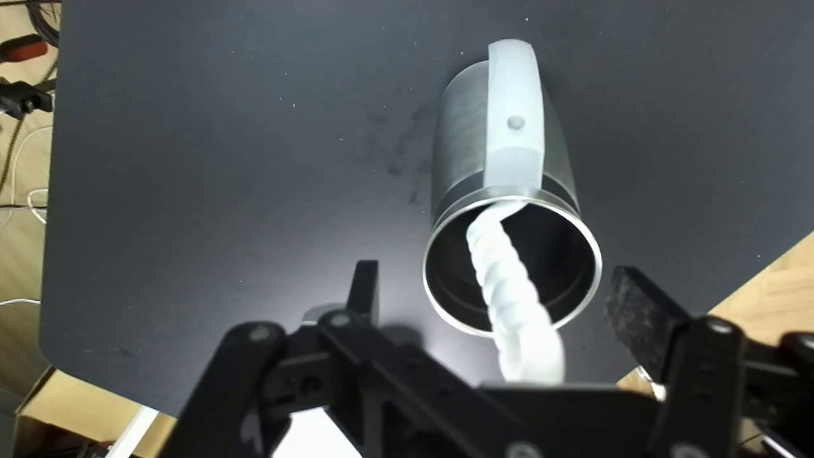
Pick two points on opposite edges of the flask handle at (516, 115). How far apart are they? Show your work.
Physical size ≈ 2.6 cm
Edges: (486, 114), (544, 116)
Size in the image = √((544 - 486)² + (116 - 114)²) = 58 px
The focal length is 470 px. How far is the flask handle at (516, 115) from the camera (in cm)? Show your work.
Distance = focal length · physical size / size in the image = 470 · 2.6 / 58 = 21.1 cm
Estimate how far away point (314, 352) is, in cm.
11.3
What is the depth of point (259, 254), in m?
0.540
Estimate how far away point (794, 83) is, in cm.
38.4
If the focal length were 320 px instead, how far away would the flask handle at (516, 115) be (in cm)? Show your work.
Distance = focal length · physical size / size in the image = 320 · 2.6 / 58 = 14.3 cm
